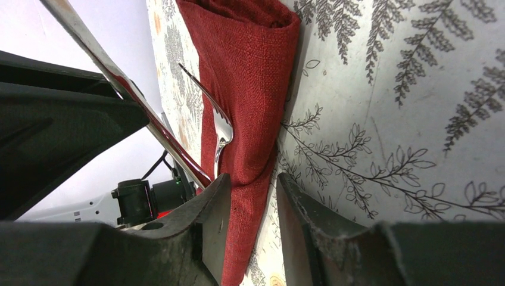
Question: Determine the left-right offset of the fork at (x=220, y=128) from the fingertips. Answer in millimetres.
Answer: Looks like 25 millimetres to the left.

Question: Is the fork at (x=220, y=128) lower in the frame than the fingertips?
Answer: No.

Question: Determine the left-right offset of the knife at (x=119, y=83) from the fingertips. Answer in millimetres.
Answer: Looks like 57 millimetres to the left.

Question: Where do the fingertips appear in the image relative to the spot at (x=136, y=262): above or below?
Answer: The fingertips appear above the spot at (x=136, y=262) in the image.

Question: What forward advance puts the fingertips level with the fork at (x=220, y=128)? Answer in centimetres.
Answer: The fork at (x=220, y=128) is 5.2 centimetres ahead.

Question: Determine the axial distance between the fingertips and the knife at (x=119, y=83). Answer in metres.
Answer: Approximately 0.008 metres.

